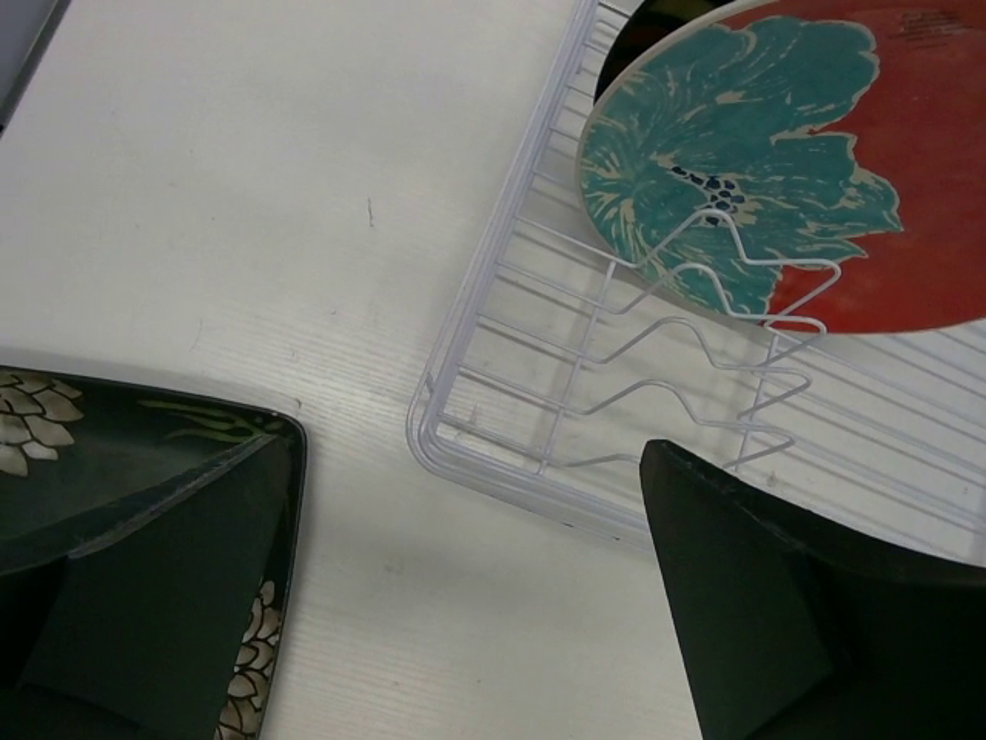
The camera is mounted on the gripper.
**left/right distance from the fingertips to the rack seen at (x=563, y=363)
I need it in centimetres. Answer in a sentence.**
Lining my fingers up with the rack seen at (x=563, y=363) takes a sideways move of 4.9 centimetres to the right.

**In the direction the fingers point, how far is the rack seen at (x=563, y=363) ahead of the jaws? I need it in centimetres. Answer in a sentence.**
To be level with the rack seen at (x=563, y=363), the gripper must still advance 15.0 centimetres.

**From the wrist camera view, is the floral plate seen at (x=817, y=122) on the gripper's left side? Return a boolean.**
False

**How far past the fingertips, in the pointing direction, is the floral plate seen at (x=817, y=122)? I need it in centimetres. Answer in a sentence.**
To be level with the floral plate seen at (x=817, y=122), the gripper must still advance 13.7 centimetres.

